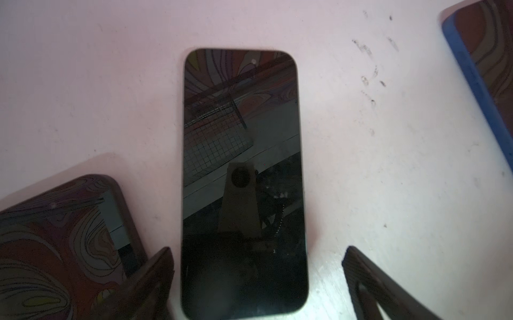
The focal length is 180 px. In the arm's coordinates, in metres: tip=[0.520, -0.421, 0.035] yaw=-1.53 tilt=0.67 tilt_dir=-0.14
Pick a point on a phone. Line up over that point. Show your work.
Phone: at (244, 270)
Spot straight below the gripper: (255, 253)
Offset right in the picture ≈ -0.005 m
Offset up in the picture ≈ -0.009 m
Picture right, in the arm's axes = (cos(yaw), sin(yaw)) = (cos(-1.53), sin(-1.53)) = (0.041, -0.999)
Picture up, in the arm's axes = (-sin(yaw), cos(yaw)) = (0.999, 0.041)
Move = offset right * picture right + offset up * picture up = -0.005 * (0.041, -0.999) + (-0.009) * (0.999, 0.041) = (-0.009, 0.005) m
Target = tip + move = (0.520, -0.421) + (-0.009, 0.005) = (0.511, -0.416) m
Distance to move = sqrt((-0.009)^2 + 0.005^2) = 0.010 m
Lined up already (within 0.02 m)? 0.010 < 0.02, so yes
